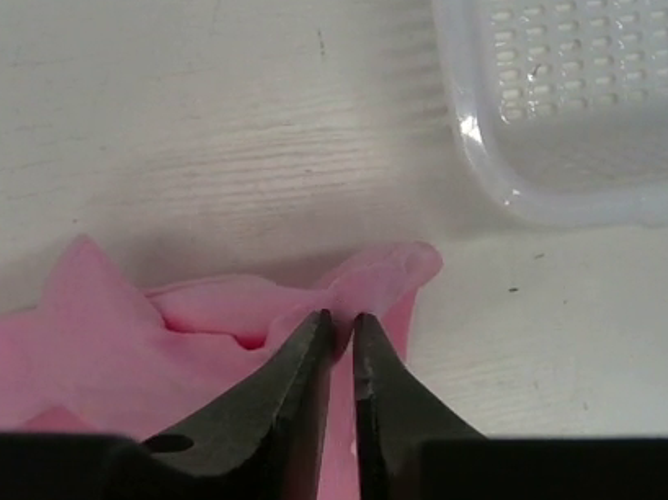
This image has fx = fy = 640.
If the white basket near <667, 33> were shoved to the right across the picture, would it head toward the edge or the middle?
The edge
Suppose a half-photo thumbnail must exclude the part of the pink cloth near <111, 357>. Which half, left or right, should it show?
Right
